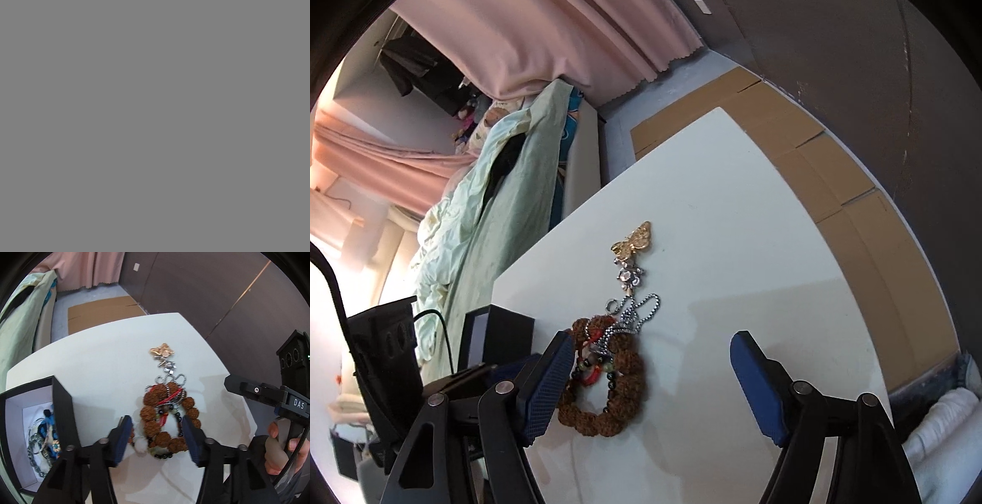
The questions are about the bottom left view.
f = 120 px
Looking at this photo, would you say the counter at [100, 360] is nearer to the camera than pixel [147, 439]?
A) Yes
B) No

B) No

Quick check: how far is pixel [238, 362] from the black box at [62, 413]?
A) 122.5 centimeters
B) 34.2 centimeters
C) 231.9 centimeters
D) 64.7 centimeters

D) 64.7 centimeters

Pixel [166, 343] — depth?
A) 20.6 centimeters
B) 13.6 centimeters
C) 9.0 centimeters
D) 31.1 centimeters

A) 20.6 centimeters

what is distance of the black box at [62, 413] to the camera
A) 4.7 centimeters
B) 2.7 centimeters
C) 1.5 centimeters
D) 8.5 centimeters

D) 8.5 centimeters

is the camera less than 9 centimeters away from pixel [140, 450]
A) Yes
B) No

B) No

